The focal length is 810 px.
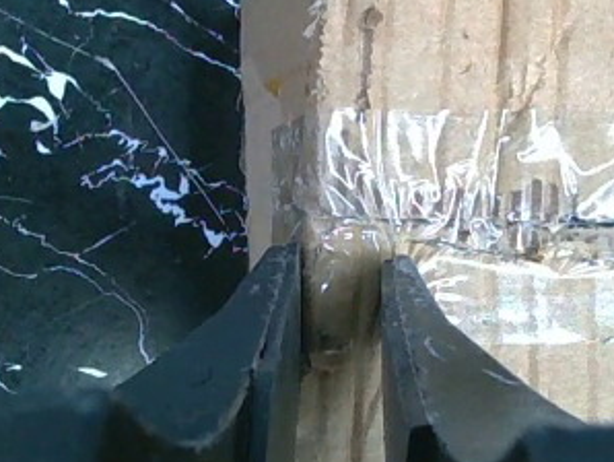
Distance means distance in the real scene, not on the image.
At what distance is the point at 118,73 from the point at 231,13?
0.159 feet

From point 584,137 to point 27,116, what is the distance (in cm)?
21.9

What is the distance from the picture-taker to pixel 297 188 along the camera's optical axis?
0.482 feet

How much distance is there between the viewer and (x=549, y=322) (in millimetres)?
150

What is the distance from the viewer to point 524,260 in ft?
0.484

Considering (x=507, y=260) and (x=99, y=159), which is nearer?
(x=507, y=260)

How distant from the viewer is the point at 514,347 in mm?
149

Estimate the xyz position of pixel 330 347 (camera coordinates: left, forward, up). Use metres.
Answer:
(-0.004, 0.146, -0.021)

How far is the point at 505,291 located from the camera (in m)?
0.148

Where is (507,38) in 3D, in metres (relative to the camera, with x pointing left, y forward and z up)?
(-0.037, 0.144, 0.035)

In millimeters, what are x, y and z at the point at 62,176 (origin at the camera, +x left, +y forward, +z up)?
(91, 304, 21)

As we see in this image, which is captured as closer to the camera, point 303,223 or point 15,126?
point 303,223

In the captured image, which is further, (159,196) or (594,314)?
(159,196)

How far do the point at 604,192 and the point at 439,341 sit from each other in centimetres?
6.3

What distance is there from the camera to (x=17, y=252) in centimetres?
30.4

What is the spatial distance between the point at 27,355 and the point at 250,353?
23.7 cm

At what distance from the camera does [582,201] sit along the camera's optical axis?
0.147 m

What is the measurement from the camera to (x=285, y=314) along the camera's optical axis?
113 millimetres

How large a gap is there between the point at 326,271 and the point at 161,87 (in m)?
0.184

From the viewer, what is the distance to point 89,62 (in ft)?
0.989

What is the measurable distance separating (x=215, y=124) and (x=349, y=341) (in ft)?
0.588
